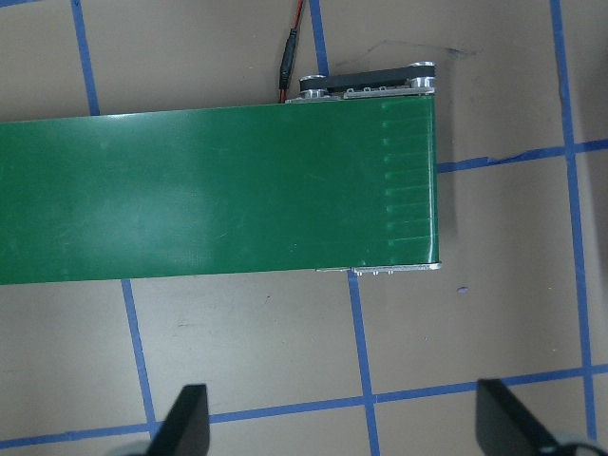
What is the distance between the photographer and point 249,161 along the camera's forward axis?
402 mm

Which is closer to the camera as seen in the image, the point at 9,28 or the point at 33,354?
the point at 9,28

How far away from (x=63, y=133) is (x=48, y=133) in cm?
1.4

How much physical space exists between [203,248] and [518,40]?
377 mm

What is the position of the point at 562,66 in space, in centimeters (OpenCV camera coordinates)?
(25.9, -16.3, 44.7)

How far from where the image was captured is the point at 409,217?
0.399 m

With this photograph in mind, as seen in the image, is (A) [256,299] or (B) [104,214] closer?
(B) [104,214]

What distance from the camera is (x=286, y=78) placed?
17.63 inches

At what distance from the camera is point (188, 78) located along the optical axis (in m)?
0.458

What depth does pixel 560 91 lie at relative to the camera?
1.475ft

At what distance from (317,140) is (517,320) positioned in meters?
0.294

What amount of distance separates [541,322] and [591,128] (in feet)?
0.692

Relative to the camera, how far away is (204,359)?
490 mm

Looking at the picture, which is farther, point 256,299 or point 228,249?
point 256,299

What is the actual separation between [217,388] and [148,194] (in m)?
0.233

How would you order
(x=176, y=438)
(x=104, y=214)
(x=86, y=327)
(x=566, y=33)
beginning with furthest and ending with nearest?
(x=86, y=327), (x=566, y=33), (x=104, y=214), (x=176, y=438)

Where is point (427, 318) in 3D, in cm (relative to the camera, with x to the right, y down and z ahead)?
(12.8, 10.2, 47.9)

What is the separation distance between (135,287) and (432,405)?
355 mm

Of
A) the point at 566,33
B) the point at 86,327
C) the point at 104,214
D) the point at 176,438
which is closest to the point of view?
the point at 176,438

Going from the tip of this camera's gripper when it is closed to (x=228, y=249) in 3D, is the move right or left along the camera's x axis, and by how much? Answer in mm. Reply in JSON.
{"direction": "left", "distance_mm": 87}

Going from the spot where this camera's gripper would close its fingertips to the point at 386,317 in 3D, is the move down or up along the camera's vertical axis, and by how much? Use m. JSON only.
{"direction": "down", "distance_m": 0.041}

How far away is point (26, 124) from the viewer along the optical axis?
15.89 inches

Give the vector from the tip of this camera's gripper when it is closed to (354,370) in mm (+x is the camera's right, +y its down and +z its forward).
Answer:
(39, 102, 328)

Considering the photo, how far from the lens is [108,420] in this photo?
50.0 centimetres

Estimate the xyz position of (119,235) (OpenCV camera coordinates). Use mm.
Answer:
(-179, 9, 412)

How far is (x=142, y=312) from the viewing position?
48.6cm

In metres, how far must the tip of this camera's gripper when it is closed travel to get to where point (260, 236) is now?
0.260
